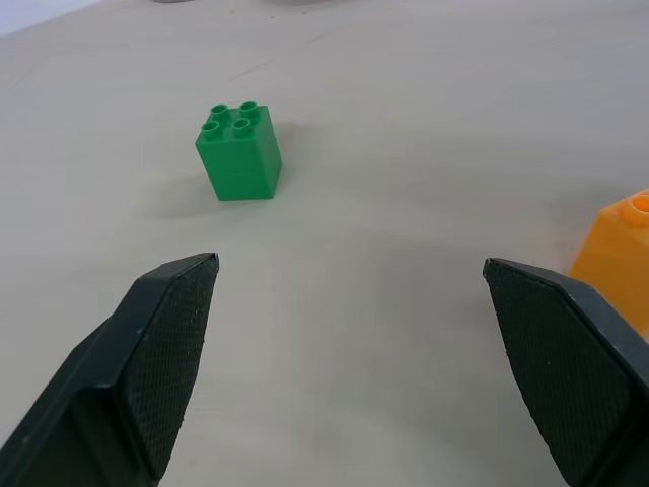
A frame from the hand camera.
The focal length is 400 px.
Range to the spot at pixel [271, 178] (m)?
About 0.210 meters
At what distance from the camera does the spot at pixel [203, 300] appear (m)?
About 0.090 meters
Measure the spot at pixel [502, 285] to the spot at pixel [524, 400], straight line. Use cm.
About 2.5 centimeters
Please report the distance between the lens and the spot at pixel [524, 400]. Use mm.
About 81 millimeters
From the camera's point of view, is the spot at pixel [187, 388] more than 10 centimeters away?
Nope
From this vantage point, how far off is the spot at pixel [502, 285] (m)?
About 0.092 meters
